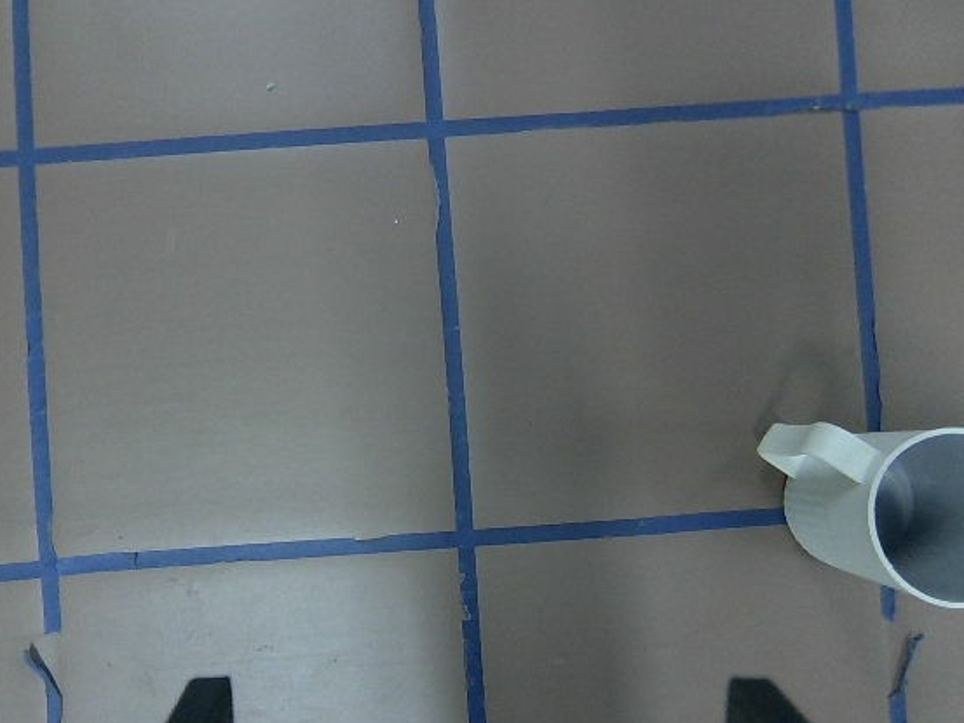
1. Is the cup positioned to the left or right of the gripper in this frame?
right
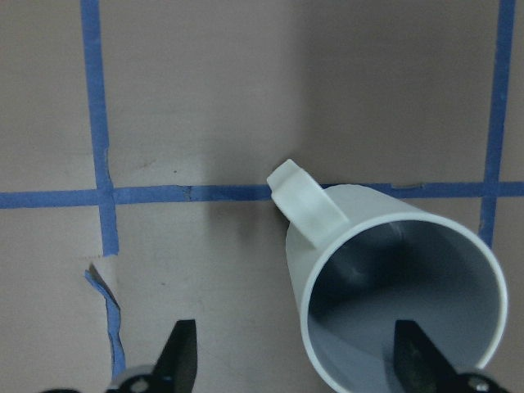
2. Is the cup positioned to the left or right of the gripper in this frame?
right
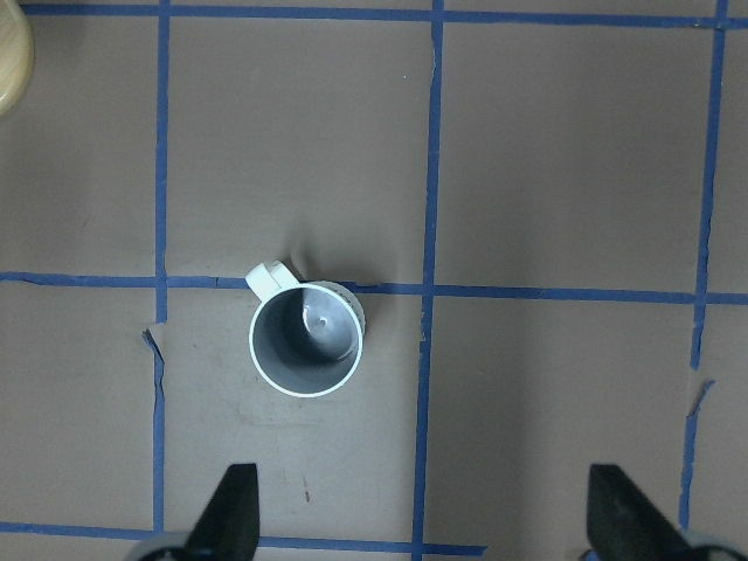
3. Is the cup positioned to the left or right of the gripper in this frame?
left
